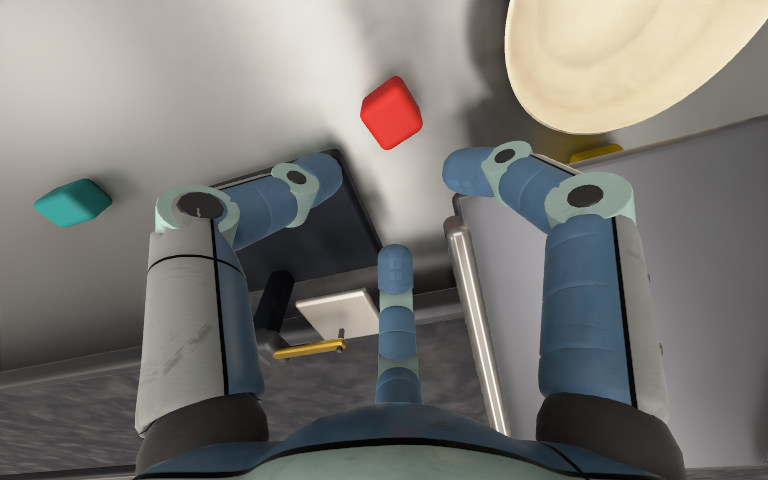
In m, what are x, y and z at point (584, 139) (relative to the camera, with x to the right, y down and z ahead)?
(0.165, -0.083, 0.244)

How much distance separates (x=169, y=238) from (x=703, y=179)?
222mm

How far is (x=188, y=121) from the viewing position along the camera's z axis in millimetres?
237

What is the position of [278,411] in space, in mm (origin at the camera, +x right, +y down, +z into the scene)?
(-191, 310, 536)

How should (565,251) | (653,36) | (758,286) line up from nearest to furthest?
(565,251) < (758,286) < (653,36)

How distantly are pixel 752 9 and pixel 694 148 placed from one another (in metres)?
0.091

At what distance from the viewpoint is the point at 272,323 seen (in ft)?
0.874

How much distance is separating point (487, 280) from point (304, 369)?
34.0 cm

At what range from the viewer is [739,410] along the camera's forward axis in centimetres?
19.0

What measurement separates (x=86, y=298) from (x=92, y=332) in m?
0.098

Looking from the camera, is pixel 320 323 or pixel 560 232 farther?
pixel 320 323

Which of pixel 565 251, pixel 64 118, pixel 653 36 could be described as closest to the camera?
pixel 565 251

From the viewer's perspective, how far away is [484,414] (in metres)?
0.538

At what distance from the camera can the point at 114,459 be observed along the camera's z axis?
78.6 centimetres

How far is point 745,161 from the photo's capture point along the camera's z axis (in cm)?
14.1

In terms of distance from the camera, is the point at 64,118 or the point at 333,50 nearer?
the point at 333,50

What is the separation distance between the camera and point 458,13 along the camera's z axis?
18.9 centimetres

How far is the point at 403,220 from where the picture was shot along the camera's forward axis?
30.2 centimetres

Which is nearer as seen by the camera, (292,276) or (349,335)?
(349,335)

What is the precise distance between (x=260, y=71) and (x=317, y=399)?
482 mm

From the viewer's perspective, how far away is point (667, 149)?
14.4cm

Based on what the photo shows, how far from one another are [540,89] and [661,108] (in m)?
0.071

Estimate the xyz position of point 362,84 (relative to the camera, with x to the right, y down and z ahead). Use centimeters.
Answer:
(-1.6, -11.4, 21.8)
